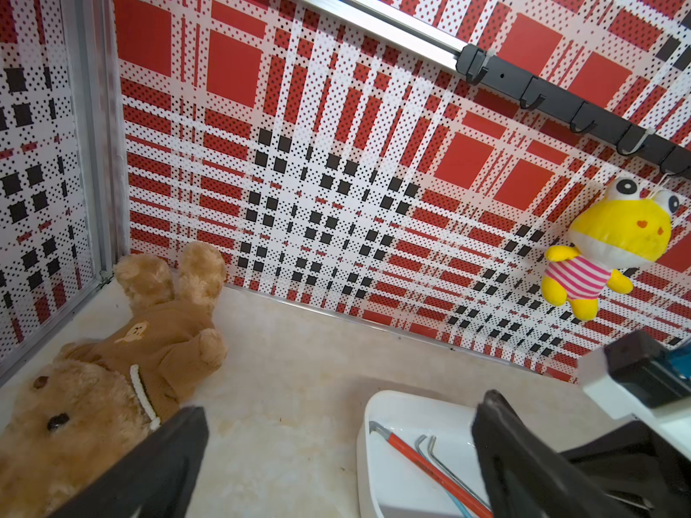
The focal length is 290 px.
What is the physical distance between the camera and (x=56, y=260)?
16.54 inches

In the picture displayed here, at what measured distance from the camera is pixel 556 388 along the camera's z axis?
2.238 feet

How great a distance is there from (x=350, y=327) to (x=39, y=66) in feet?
1.855

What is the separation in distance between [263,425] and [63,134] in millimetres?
449

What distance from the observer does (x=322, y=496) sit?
35.0 centimetres

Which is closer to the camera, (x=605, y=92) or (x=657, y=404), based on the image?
(x=657, y=404)

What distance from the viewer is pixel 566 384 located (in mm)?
707

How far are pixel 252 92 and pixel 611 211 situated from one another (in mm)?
554

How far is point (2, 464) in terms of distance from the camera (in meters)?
0.217

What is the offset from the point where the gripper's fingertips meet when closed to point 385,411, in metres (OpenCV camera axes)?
(0.062, 0.168, 0.351)

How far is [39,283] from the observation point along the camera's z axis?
1.314ft

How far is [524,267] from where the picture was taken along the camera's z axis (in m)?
0.597

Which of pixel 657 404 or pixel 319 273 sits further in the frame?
pixel 319 273

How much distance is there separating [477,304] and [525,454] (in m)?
0.627

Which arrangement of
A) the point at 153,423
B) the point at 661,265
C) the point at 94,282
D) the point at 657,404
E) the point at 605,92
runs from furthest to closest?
the point at 661,265
the point at 94,282
the point at 605,92
the point at 153,423
the point at 657,404

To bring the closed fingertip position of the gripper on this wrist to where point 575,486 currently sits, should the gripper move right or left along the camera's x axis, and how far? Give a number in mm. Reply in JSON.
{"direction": "right", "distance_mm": 52}

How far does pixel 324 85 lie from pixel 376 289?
37.9cm

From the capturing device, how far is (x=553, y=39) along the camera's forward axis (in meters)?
0.381

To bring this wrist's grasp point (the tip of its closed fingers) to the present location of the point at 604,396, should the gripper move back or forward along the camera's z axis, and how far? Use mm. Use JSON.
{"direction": "forward", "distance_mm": 101}

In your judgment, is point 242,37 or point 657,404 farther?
point 242,37

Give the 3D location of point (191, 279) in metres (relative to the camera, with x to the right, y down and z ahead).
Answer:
(-0.210, 0.025, 0.389)

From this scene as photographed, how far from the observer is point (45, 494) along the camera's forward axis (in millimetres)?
216

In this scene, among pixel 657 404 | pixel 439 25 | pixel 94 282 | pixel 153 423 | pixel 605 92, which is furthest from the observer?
pixel 94 282

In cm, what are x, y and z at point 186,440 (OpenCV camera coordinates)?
(-4.7, 5.1, 8.6)

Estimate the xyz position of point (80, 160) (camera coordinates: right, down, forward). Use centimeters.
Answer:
(-38.8, -13.5, 41.0)

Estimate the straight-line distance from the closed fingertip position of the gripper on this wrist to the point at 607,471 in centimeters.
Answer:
25.8

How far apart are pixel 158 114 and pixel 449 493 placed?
65.7 centimetres
